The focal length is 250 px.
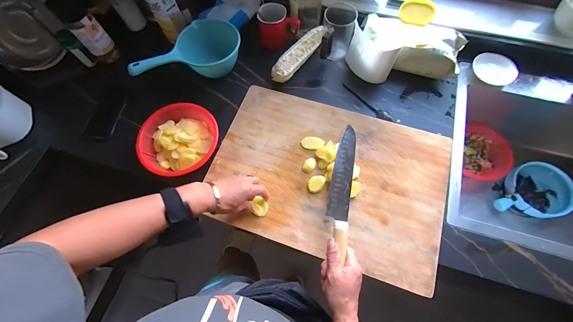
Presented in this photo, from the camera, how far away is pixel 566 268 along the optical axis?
0.571 metres

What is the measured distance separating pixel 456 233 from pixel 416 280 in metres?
0.134

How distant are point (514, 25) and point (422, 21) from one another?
0.310 meters

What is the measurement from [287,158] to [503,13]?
73.0cm

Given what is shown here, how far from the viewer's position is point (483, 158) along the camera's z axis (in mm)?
755

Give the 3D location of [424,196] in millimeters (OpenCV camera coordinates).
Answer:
(286, 74, 526)

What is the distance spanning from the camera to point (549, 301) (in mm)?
1106

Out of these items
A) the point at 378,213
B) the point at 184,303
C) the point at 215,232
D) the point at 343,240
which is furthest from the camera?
the point at 215,232

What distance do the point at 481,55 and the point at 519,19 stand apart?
0.183 meters

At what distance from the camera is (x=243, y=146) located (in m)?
0.585

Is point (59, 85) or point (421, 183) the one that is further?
point (59, 85)

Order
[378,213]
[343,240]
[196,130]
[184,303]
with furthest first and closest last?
1. [196,130]
2. [378,213]
3. [343,240]
4. [184,303]

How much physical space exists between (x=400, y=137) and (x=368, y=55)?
0.213 m

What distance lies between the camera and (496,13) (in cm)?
70.1

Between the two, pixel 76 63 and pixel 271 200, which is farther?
pixel 76 63

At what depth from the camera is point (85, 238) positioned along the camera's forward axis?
30.3cm

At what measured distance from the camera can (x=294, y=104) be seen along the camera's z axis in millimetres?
629

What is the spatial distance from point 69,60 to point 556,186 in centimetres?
138.1

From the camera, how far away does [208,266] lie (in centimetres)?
120.7

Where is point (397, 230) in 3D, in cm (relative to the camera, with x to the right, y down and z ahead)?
(22.2, 14.0, 50.7)

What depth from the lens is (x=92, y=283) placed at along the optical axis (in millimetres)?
1079

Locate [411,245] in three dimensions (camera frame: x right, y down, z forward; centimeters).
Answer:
(24.5, 16.5, 49.5)
